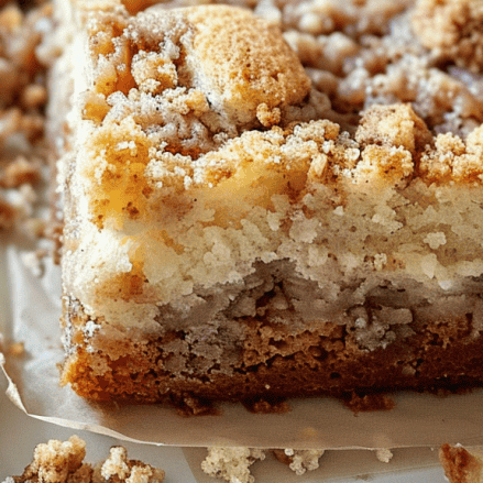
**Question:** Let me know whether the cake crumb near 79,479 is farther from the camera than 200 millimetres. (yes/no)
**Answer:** yes

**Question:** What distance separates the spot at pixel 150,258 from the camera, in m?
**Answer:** 0.41 metres

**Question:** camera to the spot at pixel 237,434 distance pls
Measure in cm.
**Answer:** 43 centimetres

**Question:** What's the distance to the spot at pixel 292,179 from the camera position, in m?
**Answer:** 0.41 metres

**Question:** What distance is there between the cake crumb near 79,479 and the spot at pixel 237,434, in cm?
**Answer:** 4 centimetres

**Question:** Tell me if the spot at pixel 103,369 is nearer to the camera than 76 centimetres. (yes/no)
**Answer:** yes

